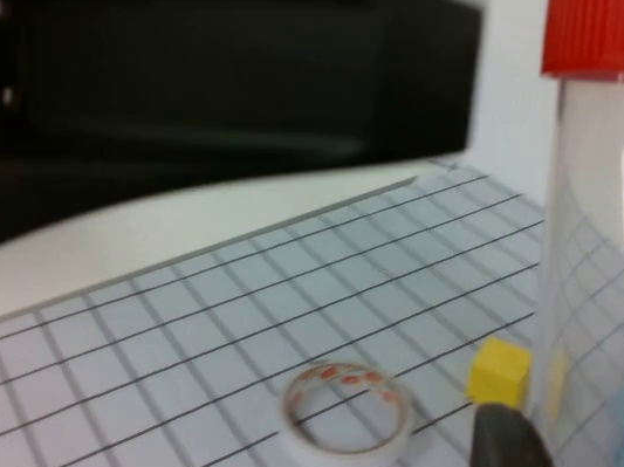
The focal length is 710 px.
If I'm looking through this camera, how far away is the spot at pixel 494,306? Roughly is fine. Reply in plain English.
The range from the camera to the spot at pixel 494,306 is 0.58 meters.
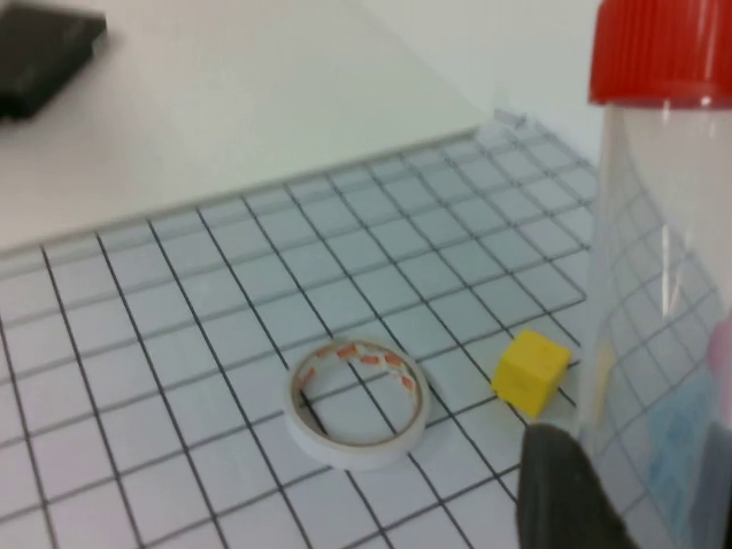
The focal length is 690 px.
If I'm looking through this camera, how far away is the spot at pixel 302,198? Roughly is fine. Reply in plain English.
The range from the camera to the spot at pixel 302,198 is 0.59 meters.
